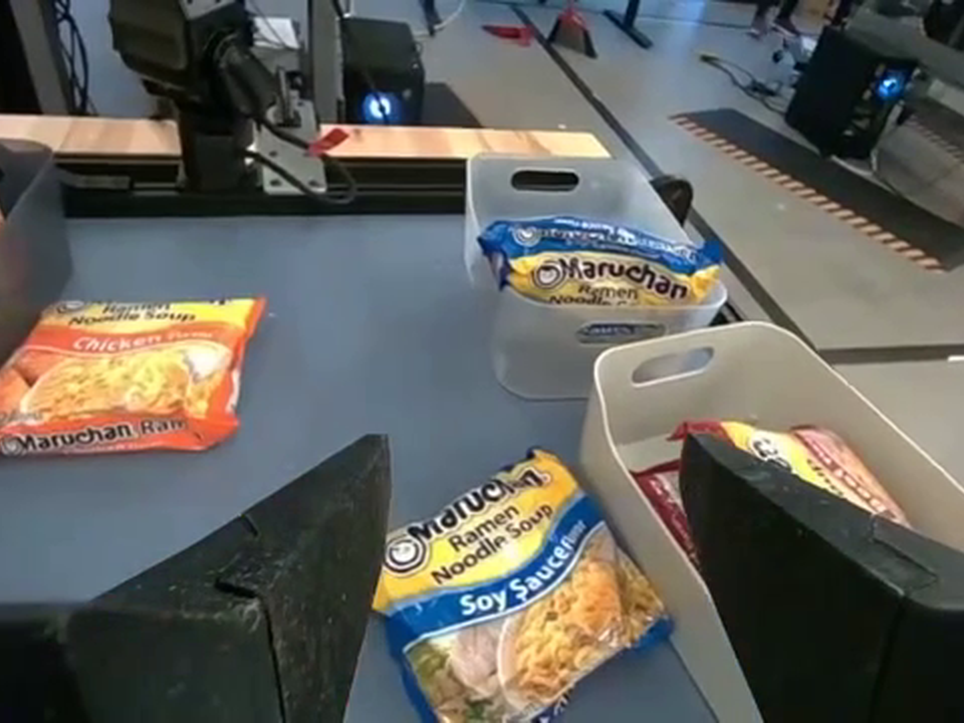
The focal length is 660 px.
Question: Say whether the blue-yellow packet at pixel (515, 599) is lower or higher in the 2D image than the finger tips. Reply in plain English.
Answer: In the 2D image, the blue-yellow packet at pixel (515, 599) appears lower than the finger tips.

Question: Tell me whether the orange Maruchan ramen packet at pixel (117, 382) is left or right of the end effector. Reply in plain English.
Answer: Horizontally, the orange Maruchan ramen packet at pixel (117, 382) is offset from the gripper to the left.

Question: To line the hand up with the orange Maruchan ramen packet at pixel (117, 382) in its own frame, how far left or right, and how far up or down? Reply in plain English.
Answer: Aligning the claw with the orange Maruchan ramen packet at pixel (117, 382) in the tool frame takes 20.3 centimeters left and 7.5 centimeters down.

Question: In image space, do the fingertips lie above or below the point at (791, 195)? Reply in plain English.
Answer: The fingertips appear below the point at (791, 195) in the photo.

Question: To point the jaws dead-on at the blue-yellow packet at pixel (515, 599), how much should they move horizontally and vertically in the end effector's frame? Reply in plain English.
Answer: The in-plane displacement from the gripper axis to the blue-yellow packet at pixel (515, 599) amounts to 0.1 centimeters left and 13.9 centimeters down.

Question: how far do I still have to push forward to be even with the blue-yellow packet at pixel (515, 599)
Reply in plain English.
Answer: The gripper's remaining advance to be level with the blue-yellow packet at pixel (515, 599) is 13.1 centimeters.

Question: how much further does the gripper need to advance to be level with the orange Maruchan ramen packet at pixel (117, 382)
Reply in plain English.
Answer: The approach-axis offset between the TCP and the orange Maruchan ramen packet at pixel (117, 382) is 21.6 centimeters.

